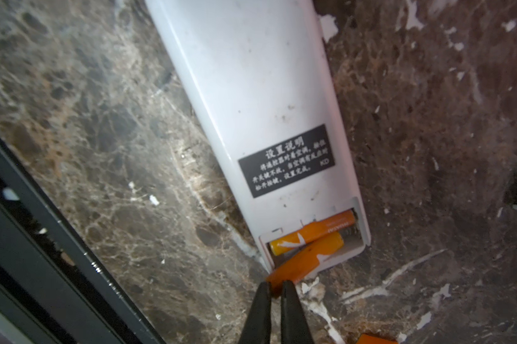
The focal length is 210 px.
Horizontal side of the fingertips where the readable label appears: right
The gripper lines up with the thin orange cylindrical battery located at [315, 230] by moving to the right.
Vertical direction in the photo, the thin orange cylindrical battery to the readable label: up.
